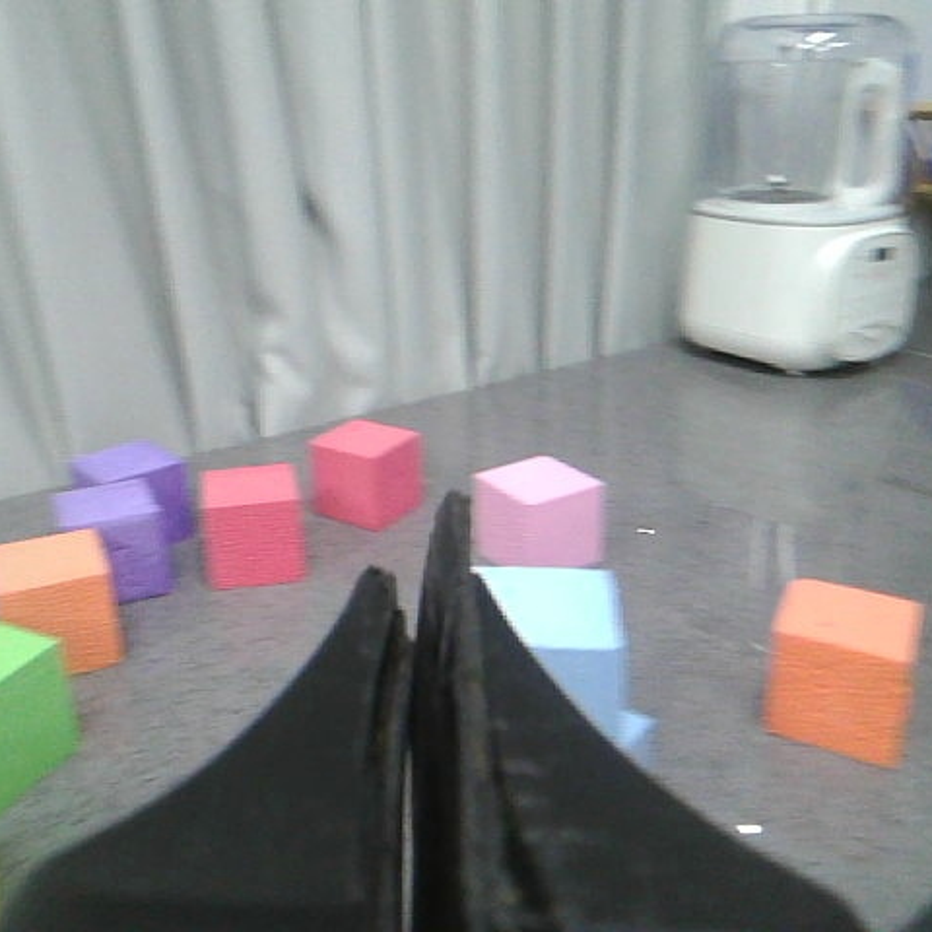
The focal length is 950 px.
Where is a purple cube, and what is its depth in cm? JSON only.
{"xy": [125, 513], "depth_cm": 59.9}
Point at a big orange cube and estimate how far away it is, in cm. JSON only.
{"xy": [845, 641], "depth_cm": 45.6}
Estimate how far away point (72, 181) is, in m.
0.73
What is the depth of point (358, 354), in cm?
93.0
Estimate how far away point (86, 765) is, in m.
0.47
